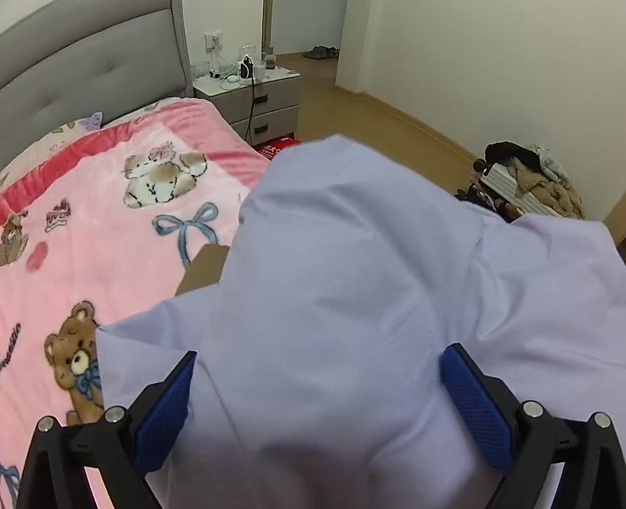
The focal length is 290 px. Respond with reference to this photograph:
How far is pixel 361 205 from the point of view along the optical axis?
4.46 inches

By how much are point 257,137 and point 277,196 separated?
52.07 inches

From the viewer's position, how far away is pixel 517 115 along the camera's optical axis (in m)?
1.23

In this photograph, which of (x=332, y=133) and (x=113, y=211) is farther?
(x=332, y=133)

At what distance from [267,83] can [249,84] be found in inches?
3.65

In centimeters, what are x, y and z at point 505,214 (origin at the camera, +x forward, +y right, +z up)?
(111.8, 88.4, 20.2)

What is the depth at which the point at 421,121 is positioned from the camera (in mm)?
1827

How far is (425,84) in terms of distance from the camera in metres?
1.64

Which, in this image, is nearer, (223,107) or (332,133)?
(223,107)

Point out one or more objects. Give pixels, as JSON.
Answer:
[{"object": "pink cartoon blanket", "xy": [71, 250]}, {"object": "grey padded headboard", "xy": [71, 61]}, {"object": "large lavender garment", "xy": [376, 287]}]

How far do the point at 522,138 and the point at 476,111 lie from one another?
1.129 feet

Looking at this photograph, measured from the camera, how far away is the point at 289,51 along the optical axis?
2821 millimetres

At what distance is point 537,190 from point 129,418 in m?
1.44

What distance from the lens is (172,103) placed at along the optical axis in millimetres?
840

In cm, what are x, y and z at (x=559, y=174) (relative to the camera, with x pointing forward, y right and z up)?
(91.4, 109.4, 38.9)

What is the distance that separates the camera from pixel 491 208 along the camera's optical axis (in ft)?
3.86

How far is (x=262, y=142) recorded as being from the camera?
1.34m
